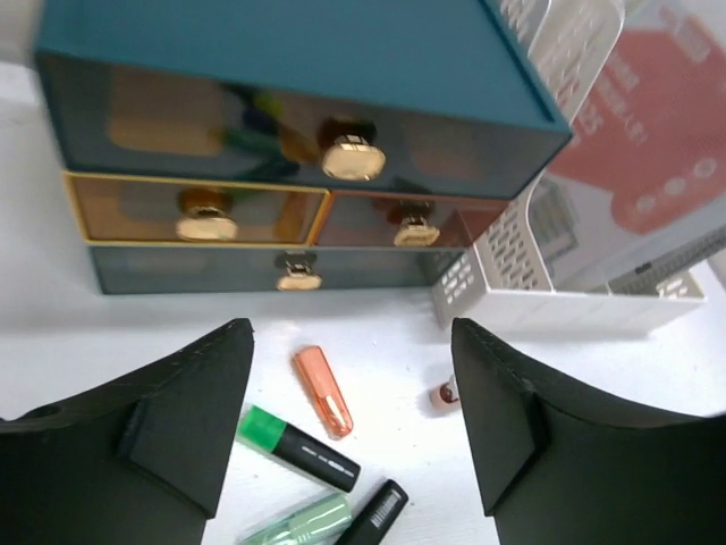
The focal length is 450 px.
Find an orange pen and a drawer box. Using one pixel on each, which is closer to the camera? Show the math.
Orange pen: pixel (311, 362), depth ≈ 39.7 cm
Drawer box: pixel (437, 102), depth ≈ 27.9 cm
Depths: 27.9 < 39.7
Answer: drawer box
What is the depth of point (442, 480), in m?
0.395
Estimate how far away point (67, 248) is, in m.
0.386
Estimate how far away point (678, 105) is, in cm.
41.0
